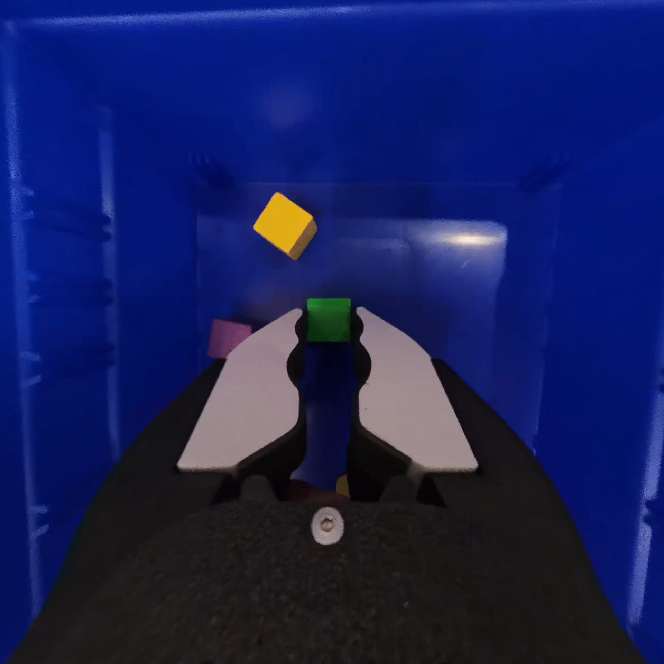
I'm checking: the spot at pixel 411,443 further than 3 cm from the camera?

Yes.

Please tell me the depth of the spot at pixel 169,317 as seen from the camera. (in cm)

13.2 cm.

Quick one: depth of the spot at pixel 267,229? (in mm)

127 mm.

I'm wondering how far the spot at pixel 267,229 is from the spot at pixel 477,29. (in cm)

9.2 cm.

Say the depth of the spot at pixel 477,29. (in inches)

2.7 in.

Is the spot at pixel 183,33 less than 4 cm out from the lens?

No.

